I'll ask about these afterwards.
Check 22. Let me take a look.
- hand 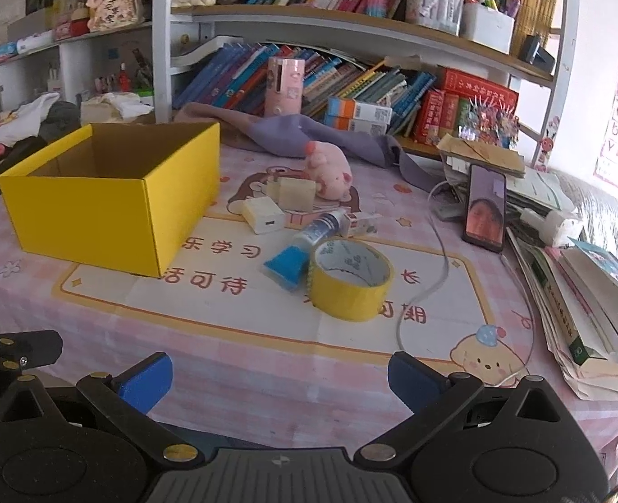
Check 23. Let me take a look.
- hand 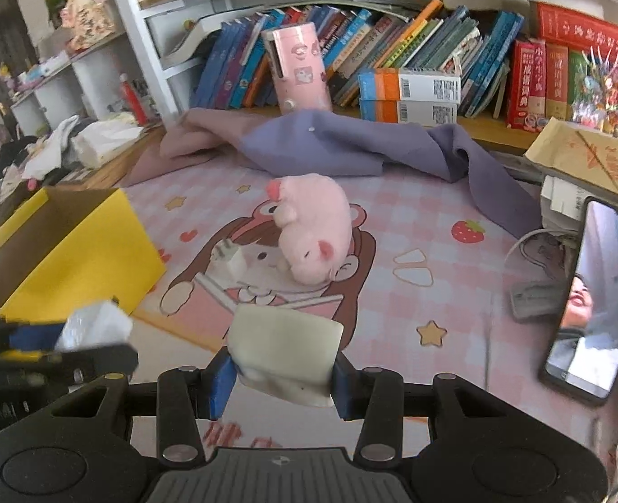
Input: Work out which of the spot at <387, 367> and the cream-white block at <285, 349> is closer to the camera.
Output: cream-white block at <285, 349>
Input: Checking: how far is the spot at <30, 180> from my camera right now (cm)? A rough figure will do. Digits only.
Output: 69
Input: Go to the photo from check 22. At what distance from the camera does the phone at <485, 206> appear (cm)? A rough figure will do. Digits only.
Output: 51
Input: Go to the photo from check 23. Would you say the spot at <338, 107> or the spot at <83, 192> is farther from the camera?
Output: spot at <338, 107>
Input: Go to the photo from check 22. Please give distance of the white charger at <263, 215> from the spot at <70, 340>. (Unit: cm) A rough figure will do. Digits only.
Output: 28
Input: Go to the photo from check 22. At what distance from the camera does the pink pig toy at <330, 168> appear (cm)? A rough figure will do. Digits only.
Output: 51
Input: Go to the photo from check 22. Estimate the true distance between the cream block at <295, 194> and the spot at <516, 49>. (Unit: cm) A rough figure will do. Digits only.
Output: 64
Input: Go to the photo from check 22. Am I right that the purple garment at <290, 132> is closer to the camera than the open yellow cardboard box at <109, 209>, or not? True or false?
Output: False.
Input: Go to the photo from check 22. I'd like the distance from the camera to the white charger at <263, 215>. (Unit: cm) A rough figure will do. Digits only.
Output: 42
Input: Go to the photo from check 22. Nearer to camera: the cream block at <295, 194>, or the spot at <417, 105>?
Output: cream block at <295, 194>
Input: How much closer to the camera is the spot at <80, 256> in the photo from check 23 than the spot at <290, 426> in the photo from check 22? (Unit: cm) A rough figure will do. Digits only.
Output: 5
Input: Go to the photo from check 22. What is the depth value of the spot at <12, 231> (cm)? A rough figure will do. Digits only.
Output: 37
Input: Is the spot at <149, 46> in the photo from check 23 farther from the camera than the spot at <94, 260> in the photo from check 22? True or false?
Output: True.
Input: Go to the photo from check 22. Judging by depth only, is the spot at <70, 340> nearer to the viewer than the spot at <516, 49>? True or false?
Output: True.
